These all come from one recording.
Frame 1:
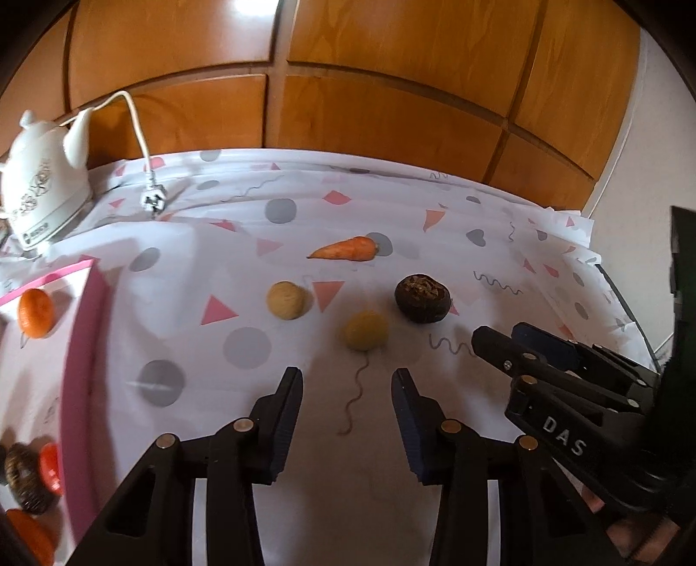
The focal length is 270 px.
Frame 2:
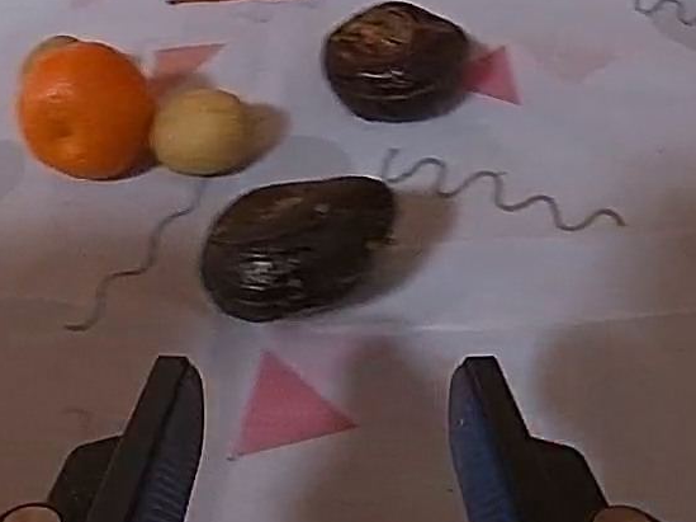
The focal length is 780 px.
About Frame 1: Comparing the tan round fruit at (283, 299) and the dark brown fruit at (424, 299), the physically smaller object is the tan round fruit.
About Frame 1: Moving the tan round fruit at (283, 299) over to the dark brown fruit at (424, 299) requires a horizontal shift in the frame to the right.
